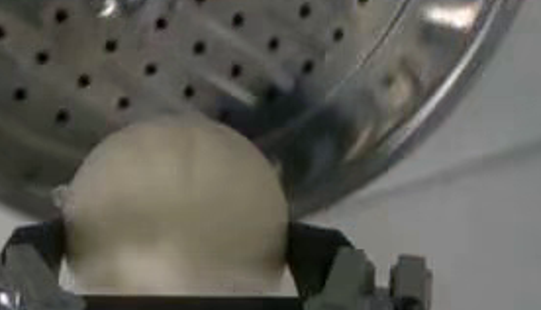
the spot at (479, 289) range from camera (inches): 20.7
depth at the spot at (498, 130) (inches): 24.2
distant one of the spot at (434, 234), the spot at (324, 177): spot at (434, 234)
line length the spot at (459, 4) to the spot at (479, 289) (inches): 10.9
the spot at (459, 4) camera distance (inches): 12.4
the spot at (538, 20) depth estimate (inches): 22.7
